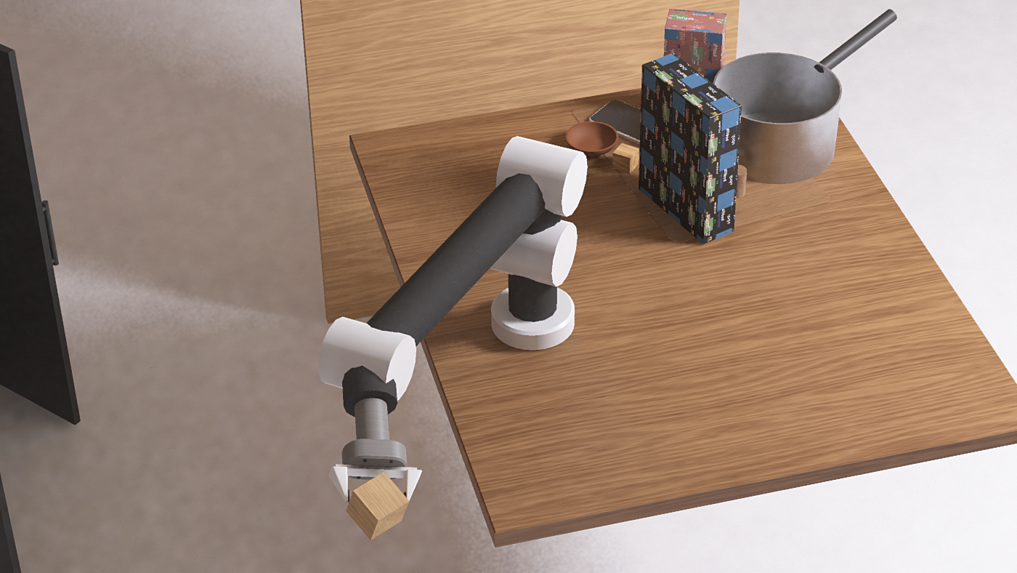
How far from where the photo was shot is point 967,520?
3887 mm

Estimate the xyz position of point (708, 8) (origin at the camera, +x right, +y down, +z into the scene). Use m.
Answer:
(0.361, -0.502, 4.097)

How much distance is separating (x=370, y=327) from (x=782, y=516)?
1.18 metres

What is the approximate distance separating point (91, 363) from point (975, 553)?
5.411 ft

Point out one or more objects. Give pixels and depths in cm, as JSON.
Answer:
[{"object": "box", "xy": [689, 147], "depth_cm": 334.5}, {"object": "cube", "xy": [377, 505], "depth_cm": 283.5}]

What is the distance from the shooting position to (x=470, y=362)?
3.21m

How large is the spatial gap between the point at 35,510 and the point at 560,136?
1139 millimetres

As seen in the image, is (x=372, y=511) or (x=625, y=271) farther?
(x=625, y=271)

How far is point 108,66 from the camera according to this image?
5.02 meters

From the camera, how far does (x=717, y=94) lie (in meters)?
3.31

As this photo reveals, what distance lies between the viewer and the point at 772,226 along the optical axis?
3.45 metres

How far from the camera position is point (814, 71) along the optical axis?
359.5cm

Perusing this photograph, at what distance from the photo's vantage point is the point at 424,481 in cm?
398.0

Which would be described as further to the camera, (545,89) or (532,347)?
(545,89)

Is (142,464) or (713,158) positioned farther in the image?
(142,464)

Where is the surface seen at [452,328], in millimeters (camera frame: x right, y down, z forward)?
(-80, 60, 3269)

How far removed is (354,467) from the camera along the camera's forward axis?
9.441 ft

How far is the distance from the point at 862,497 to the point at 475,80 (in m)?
1.00
